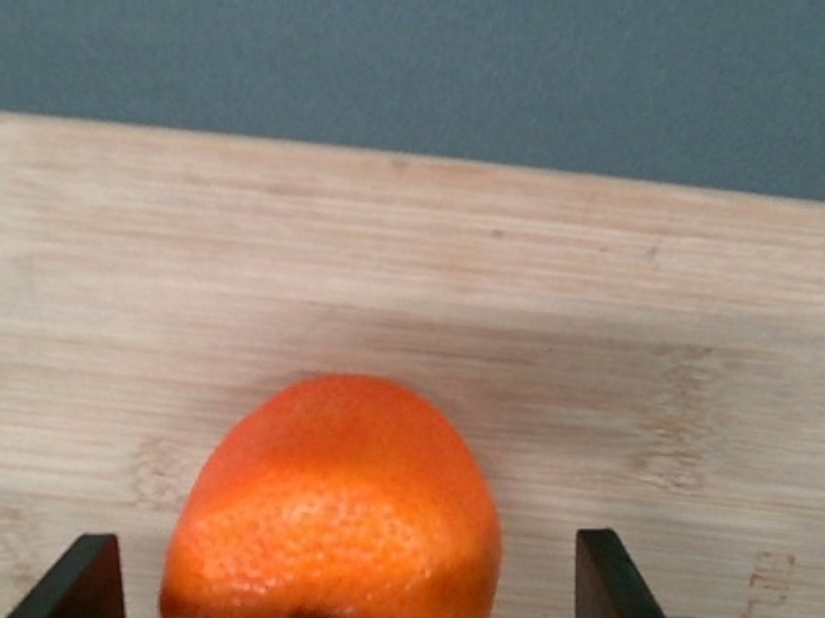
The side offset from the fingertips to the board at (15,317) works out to 8.1 centimetres to the left.
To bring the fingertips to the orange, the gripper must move 0.2 centimetres to the left, 1.5 centimetres up and 3.2 centimetres back.
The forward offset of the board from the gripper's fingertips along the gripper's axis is 2.5 centimetres.
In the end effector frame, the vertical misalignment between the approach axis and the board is 5.3 centimetres up.
